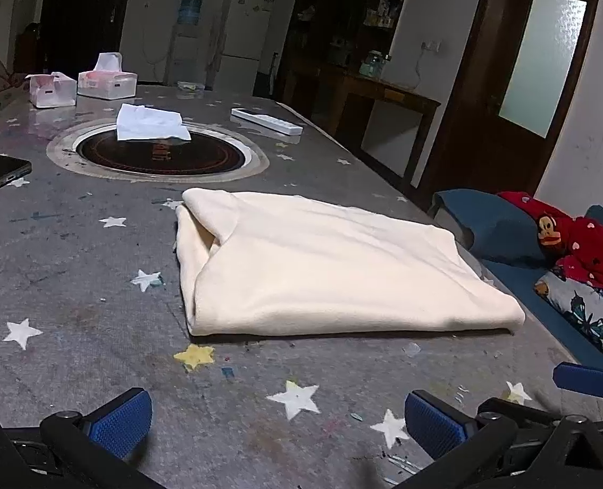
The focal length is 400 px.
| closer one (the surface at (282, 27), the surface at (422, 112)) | the surface at (422, 112) |
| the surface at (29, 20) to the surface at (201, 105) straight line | 4.28 m |
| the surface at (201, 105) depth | 0.84 m |
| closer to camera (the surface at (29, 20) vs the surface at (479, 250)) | the surface at (479, 250) |
